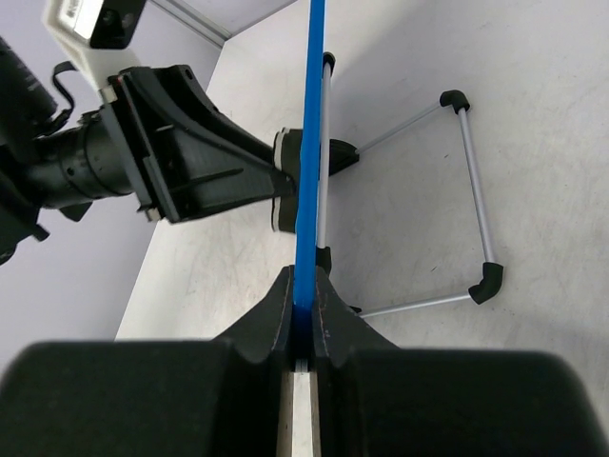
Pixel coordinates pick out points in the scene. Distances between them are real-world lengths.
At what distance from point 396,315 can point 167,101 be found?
8.25 inches

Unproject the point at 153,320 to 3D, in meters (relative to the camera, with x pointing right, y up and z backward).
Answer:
(-0.246, -0.140, -0.598)

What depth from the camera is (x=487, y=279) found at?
216 mm

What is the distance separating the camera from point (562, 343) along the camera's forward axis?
0.606 ft

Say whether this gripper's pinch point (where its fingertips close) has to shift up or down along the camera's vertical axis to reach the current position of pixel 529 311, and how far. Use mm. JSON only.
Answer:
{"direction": "down", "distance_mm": 25}

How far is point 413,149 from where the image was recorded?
294mm

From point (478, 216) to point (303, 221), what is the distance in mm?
168

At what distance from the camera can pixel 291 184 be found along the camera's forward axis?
0.253m

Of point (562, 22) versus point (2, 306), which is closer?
point (562, 22)

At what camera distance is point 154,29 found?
0.713 m

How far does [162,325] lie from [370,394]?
0.593 meters

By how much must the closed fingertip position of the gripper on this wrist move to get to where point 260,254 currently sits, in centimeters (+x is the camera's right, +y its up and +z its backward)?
(-4.9, -0.6, -26.8)

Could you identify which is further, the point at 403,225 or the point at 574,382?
the point at 403,225

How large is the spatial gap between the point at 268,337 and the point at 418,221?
211 mm

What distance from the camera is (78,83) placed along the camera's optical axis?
654mm

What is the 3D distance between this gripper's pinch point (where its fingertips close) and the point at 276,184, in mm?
117

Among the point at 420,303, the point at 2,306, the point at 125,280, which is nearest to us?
the point at 420,303

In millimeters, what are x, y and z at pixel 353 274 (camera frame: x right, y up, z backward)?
(39, -33, -302)

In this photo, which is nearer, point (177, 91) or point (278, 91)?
point (177, 91)

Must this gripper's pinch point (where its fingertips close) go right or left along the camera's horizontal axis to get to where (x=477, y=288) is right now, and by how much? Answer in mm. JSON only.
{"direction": "right", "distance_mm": 103}

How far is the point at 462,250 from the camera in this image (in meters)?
0.238

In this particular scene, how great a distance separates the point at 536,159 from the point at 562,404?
23.0cm

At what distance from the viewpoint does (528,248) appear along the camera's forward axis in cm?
20.9

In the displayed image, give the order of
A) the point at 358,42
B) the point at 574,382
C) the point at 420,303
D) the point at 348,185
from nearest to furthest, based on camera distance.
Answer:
the point at 574,382 < the point at 420,303 < the point at 348,185 < the point at 358,42

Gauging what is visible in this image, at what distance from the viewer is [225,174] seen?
0.826 ft

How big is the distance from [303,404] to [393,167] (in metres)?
0.209

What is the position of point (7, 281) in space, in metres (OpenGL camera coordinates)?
(-0.520, -0.083, -0.640)
